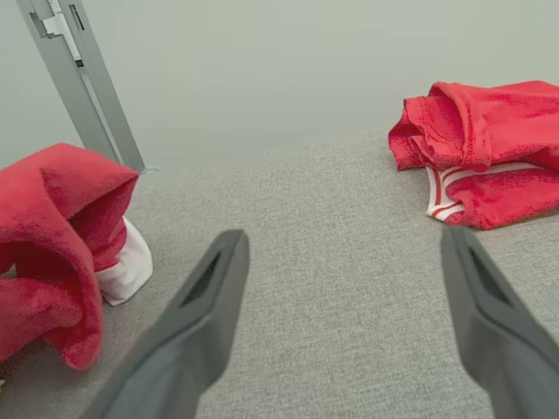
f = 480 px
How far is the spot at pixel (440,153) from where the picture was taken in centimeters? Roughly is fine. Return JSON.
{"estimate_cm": 30}

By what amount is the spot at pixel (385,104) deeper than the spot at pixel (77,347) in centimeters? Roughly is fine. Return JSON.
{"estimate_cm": 55}

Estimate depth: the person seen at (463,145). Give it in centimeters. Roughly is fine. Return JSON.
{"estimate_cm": null}

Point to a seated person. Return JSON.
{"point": null}

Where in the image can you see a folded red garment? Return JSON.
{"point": [550, 149]}

